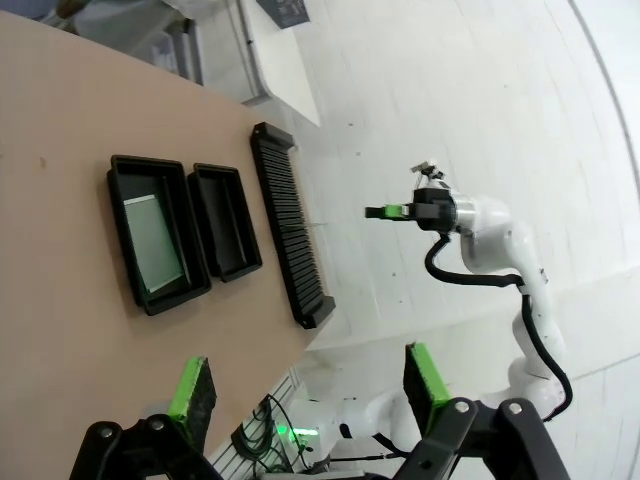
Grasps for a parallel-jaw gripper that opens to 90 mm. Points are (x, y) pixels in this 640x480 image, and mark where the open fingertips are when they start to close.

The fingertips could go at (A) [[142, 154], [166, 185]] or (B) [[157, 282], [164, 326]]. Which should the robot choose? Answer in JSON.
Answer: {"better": "B", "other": "off_balance"}

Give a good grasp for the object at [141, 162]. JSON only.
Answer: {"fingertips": [[151, 150], [158, 190]]}

